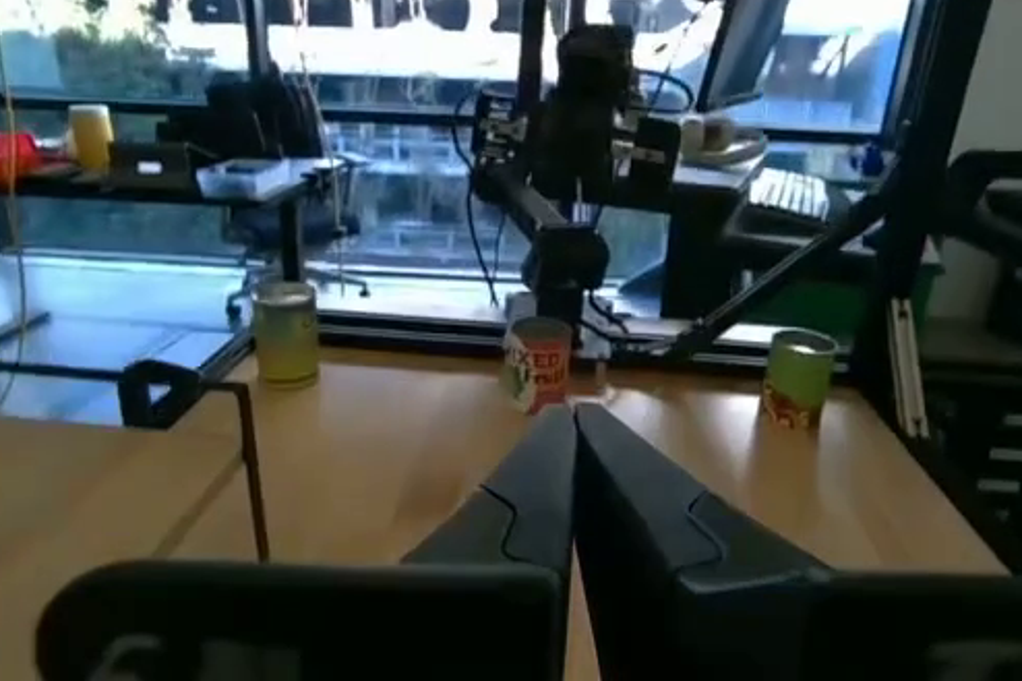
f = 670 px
Before I pick it up, is the green-labelled can seen at 799,369 wider than 3 cm?
A. Yes
B. No
Answer: A
Please estimate the real-world length of the green-labelled can seen at 799,369, taking its longest visible dimension.
A. 10 cm
B. 34 cm
C. 15 cm
D. 22 cm
Answer: A
the depth at the green-labelled can seen at 799,369?
A. 67 cm
B. 31 cm
Answer: A
